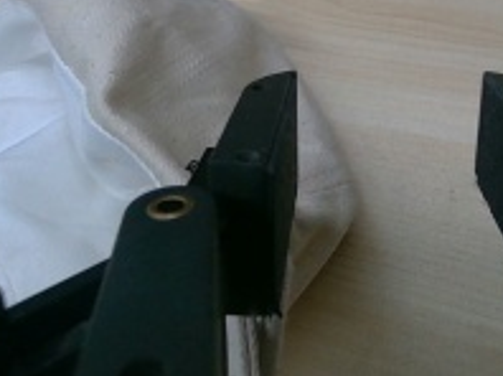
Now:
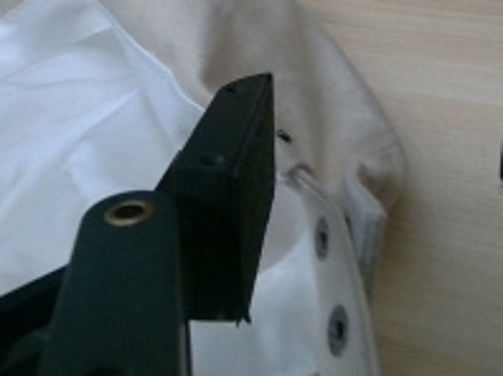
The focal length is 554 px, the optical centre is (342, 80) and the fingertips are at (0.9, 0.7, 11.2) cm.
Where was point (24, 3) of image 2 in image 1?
out of view
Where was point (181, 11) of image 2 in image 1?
[102, 22]
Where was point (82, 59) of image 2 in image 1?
[26, 77]
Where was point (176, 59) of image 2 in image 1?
[88, 75]
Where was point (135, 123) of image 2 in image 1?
[54, 146]
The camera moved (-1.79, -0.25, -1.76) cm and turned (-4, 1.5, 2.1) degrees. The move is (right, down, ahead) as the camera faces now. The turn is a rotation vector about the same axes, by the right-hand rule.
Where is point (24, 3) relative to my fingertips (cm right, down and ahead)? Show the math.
In image 1: out of view, so can't triangulate
Depth by eye ≈ 22.9 cm
Right of the camera = (x − centre x) × depth ÷ focal length = (24 − 342) × 22.9 ÷ 554 = -13.1 cm
Down from the camera = (y − centre y) × depth ÷ focal length = (3 − 80) × 22.9 ÷ 554 = -3.2 cm
Offset = (right, down, depth) − fingertips = (-13.1, -3.2, 22.9) − (0.9, 0.7, 11.2) = (-14.0, -3.9, 11.7) cm
Would the fingertips close on that exact spot? no
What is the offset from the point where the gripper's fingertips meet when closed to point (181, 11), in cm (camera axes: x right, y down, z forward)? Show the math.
In image 1: (102, 22)
Lens distortion: small
With the camera's turn undone = (102, 22) rotated by (4, -1.5, -2.1) degrees = (79, -9)
Disparity in x = 79 − 181 = -102 px
Pixels from centre = 79 − 342 = -263 px
Depth = (focal length × move right − pixels from centre × move ahead) ÷ disparity = (554 × (-1.79) − (-263) × (-1.76)) ÷ (-102) = (-991.66 − 462.88) ÷ (-102) = -1454.54 ÷ (-102) = 14.3 cm
Right of the camera = (x − centre x) × depth ÷ focal length = (181 − 342) × 14.3 ÷ 554 = -4.2 cm
Down from the camera = (y − centre y) × depth ÷ focal length = (11 − 80) × 14.3 ÷ 554 = -1.8 cm
Offset = (right, down, depth) − fingertips = (-4.2, -1.8, 14.3) − (0.9, 0.7, 11.2) = (-5.1, -2.5, 3.1) cm
Would the fingertips close on that exact spot? no
